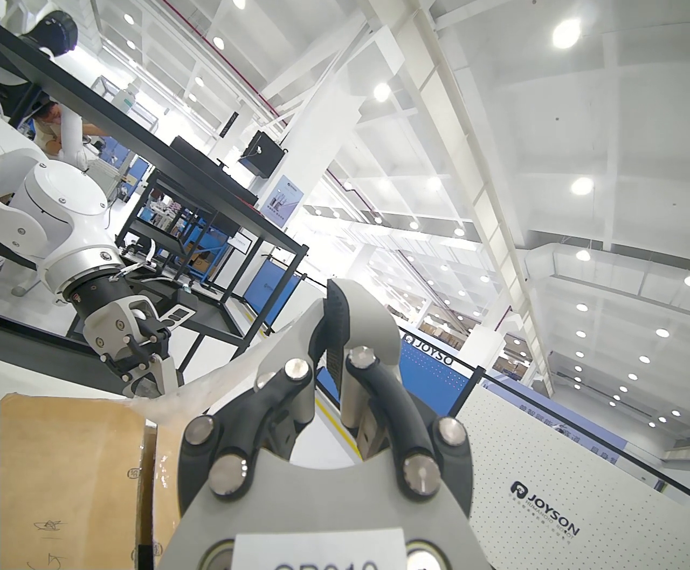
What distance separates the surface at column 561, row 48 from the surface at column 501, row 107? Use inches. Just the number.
30.6
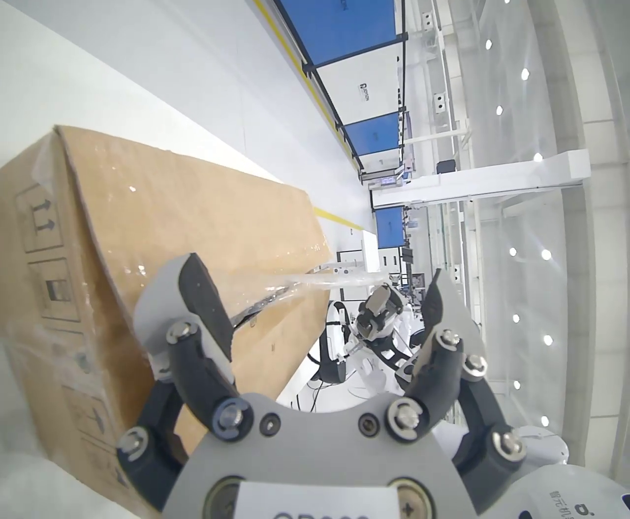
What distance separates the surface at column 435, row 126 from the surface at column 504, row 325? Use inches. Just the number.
208.1
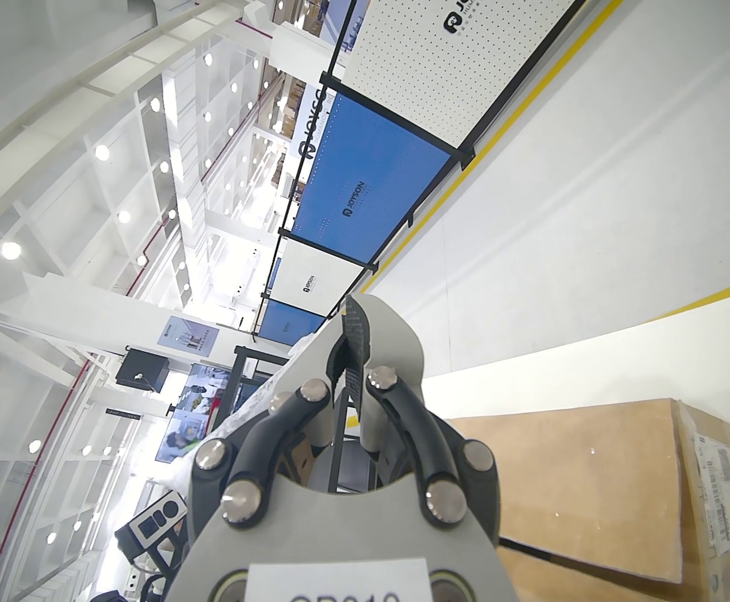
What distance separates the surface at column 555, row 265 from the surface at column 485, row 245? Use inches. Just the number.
19.6
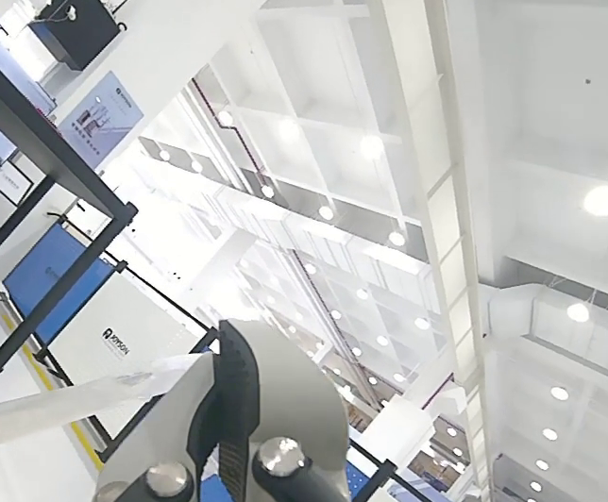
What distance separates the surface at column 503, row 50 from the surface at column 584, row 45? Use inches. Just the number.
19.9
